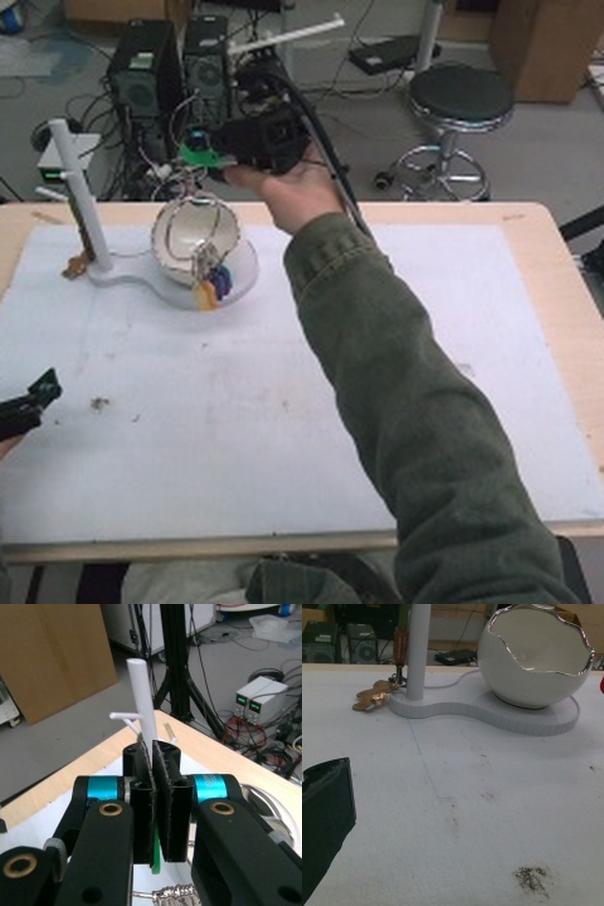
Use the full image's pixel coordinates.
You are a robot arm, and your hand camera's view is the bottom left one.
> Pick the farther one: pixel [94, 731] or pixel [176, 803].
pixel [94, 731]
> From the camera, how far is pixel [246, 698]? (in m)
1.47
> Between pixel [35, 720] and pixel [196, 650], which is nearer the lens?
pixel [35, 720]
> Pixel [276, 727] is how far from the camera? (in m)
1.49
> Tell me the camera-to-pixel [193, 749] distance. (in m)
0.58
